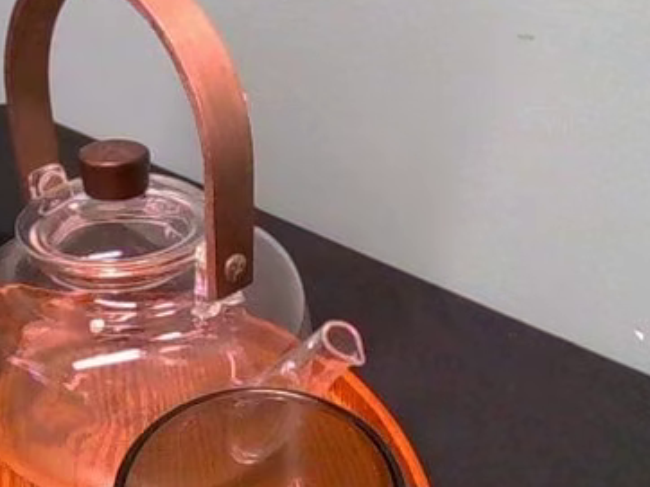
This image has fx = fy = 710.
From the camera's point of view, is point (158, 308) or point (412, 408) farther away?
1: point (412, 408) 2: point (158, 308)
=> 1: point (412, 408)
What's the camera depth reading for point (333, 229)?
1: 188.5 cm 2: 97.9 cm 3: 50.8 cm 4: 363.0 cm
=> 3: 50.8 cm
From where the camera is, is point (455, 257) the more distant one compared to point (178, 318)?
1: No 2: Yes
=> 2: Yes
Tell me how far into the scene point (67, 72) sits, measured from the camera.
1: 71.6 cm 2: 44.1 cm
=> 1: 71.6 cm
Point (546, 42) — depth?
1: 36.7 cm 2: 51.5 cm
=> 1: 36.7 cm
